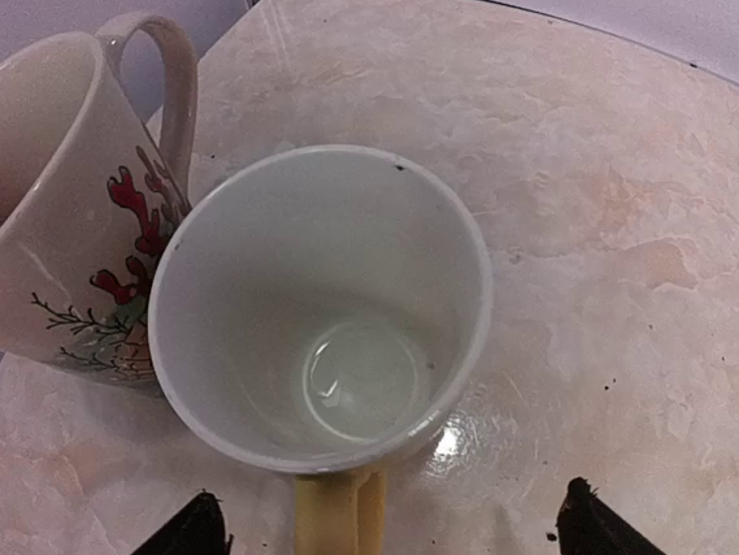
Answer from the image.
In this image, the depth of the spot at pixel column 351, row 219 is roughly 13.3 cm.
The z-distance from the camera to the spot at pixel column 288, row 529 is 16.7 cm.
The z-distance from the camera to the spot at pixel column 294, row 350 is 18.4 cm.
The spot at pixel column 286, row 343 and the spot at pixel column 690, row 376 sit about 18.3 cm from each other.
